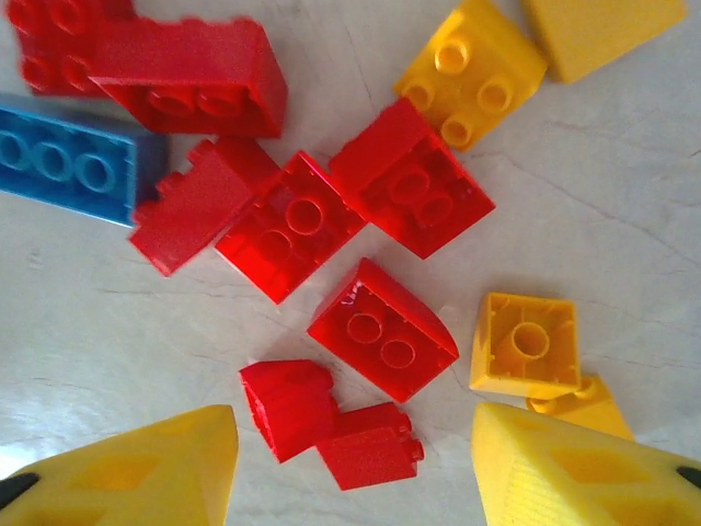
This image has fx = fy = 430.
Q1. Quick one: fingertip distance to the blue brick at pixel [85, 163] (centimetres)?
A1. The blue brick at pixel [85, 163] is 12.7 cm away.

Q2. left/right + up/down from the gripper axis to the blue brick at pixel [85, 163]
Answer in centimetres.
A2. Aligning the claw with the blue brick at pixel [85, 163] in gripper coordinates takes 9.2 cm left and 3.9 cm up.

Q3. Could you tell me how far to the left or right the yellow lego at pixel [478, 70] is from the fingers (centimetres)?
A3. 3.5 cm right to line up with the yellow lego at pixel [478, 70].

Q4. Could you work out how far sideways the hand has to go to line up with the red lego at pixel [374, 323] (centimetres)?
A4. Best guess: 0.9 cm right.

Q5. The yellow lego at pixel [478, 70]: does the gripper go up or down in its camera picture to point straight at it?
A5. It's up.

